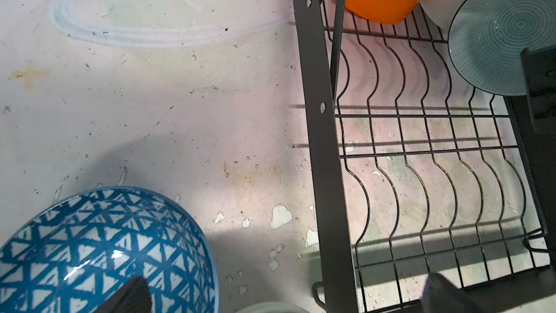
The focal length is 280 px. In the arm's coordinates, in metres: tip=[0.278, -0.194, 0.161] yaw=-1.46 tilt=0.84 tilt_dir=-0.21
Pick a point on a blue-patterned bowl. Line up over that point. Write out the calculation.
Blue-patterned bowl: pixel (115, 234)
Going straight down, the gripper lands at: (224, 243)
Offset right in the picture: about -0.075 m
Offset up in the picture: about 0.009 m
Picture right, in the arm's axes = (cos(yaw), sin(yaw)) = (cos(-1.46), sin(-1.46)) = (0.111, -0.994)
Picture up, in the arm's axes = (-sin(yaw), cos(yaw)) = (0.994, 0.111)
Move = offset right * picture right + offset up * picture up = -0.075 * (0.111, -0.994) + 0.009 * (0.994, 0.111) = (0.001, 0.076) m
Goal = tip + move = (0.278, -0.194) + (0.001, 0.076) = (0.279, -0.118) m
Length of the move = sqrt(0.001^2 + 0.076^2) = 0.076 m
Lined up before the move (within 0.02 m)? 0.076 >= 0.02, so no
